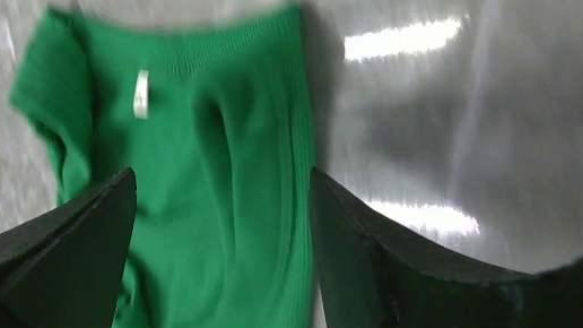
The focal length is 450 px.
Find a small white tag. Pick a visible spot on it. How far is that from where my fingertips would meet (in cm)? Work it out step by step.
Where the fingertips would meet: pixel (220, 179), depth ≈ 14.9 cm
Small white tag: pixel (142, 78), depth ≈ 22.3 cm
Forward = object depth - fingertip depth = 22.3 - 14.9 = 7.4 cm
Right of the fingertips ≈ -4.2 cm
Down from the fingertips ≈ -4.2 cm
Distance = sqrt(forward^2 + right^2 + down^2) = sqrt(7.4^2 + (-4.2)^2 + (-4.2)^2) = 9.5 cm
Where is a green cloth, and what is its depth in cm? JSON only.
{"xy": [212, 316], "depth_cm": 22.4}
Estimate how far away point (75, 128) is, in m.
0.236
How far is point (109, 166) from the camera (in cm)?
25.4
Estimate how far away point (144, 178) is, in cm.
24.3
